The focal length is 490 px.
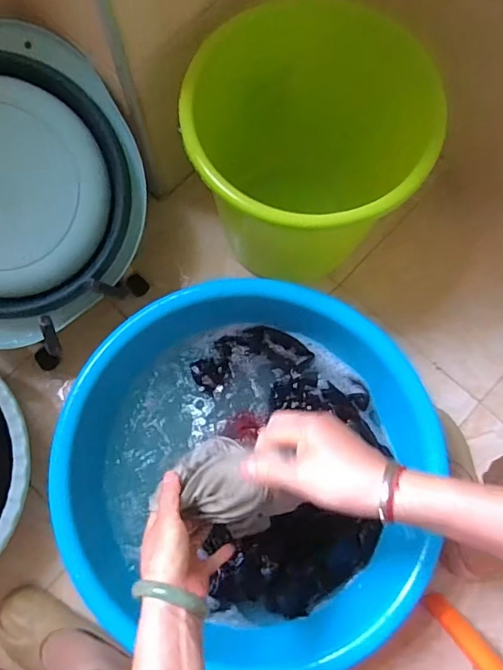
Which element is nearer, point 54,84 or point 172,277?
point 54,84

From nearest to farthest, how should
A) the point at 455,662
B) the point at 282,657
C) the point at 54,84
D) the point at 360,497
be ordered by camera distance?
the point at 360,497 → the point at 282,657 → the point at 54,84 → the point at 455,662

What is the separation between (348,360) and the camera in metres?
0.733

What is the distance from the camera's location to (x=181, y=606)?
1.267 feet

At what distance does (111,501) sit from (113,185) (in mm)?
441

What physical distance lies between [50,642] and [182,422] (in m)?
0.355

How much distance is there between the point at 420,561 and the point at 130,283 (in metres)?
0.592

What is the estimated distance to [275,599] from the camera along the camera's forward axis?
649 millimetres

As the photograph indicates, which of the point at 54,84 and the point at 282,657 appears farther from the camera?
the point at 54,84

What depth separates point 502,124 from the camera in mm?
788

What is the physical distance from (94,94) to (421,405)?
1.961 feet

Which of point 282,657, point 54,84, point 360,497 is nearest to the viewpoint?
point 360,497

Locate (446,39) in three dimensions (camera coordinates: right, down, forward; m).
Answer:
(0.283, -0.429, 0.731)

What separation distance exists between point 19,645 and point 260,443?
0.545 m

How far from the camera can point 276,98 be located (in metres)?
0.738

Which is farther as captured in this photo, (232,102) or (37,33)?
(232,102)

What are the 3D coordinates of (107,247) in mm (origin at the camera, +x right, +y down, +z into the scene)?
(-202, -122, 674)

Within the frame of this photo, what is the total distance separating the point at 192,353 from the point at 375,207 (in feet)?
1.124

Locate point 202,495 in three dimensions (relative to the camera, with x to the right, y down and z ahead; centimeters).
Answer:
(-5.0, 16.1, 48.5)

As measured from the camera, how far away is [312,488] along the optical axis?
0.375 metres

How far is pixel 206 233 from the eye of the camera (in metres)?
0.881

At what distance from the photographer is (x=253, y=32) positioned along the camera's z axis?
2.169ft

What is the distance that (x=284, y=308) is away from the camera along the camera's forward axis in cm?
74.4
